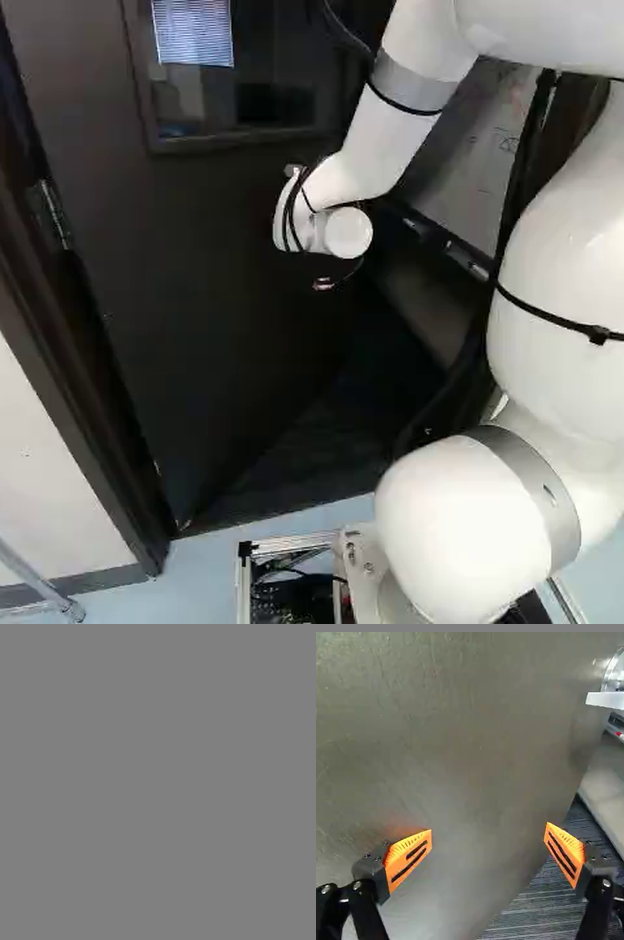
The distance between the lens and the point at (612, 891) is 8.7 cm.
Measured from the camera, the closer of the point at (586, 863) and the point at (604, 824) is the point at (586, 863).
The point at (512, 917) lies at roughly 76.6 cm from the camera.
